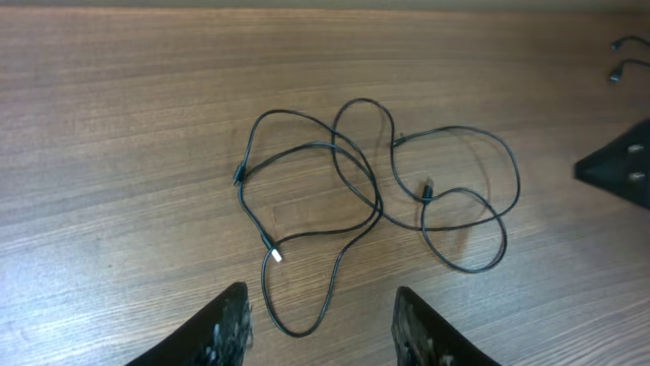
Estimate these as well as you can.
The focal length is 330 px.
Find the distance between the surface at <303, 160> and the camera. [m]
0.38

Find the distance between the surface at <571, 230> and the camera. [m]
0.45

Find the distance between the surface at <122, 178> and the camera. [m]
0.33

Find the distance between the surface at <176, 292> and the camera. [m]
0.30

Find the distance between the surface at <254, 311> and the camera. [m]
0.31

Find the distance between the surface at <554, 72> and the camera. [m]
0.57

